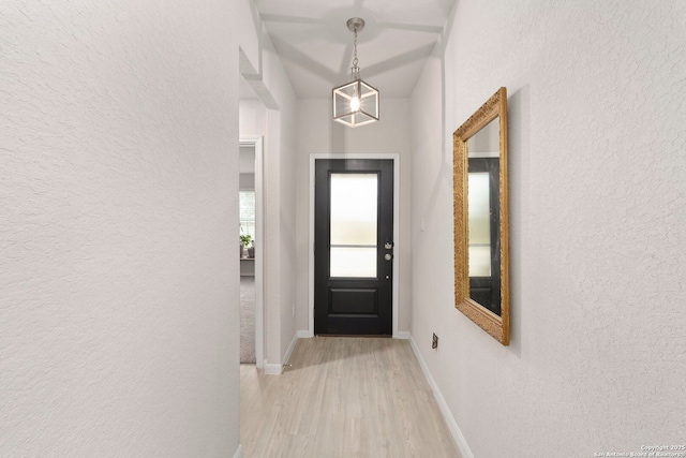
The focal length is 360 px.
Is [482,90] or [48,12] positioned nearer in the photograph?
[48,12]

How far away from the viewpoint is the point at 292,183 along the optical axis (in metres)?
3.63

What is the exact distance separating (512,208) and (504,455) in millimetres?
997

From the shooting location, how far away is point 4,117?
24.2 inches

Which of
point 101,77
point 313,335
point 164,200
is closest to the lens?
point 101,77

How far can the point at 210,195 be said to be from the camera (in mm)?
1530

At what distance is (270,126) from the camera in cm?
303

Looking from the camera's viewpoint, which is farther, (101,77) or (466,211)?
(466,211)

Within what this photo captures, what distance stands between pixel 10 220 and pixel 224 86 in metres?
1.22

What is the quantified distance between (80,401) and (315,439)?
1623 millimetres

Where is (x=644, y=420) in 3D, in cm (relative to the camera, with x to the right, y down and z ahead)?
(66, 42, 79)

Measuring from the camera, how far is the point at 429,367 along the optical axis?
2.88m

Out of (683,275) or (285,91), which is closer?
(683,275)

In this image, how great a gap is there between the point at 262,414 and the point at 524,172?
7.04ft

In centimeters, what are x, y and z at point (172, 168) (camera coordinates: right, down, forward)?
(-56, -20, 119)

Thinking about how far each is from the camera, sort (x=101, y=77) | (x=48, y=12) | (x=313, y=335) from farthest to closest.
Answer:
(x=313, y=335) → (x=101, y=77) → (x=48, y=12)

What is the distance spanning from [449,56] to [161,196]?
2047mm

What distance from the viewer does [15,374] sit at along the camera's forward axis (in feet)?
2.09

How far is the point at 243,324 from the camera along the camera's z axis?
4.61 m

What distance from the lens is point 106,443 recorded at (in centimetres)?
87

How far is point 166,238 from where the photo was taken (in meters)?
1.15

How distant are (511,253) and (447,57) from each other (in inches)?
62.3

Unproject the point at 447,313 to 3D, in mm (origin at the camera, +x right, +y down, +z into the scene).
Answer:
(682, 553, 2354)
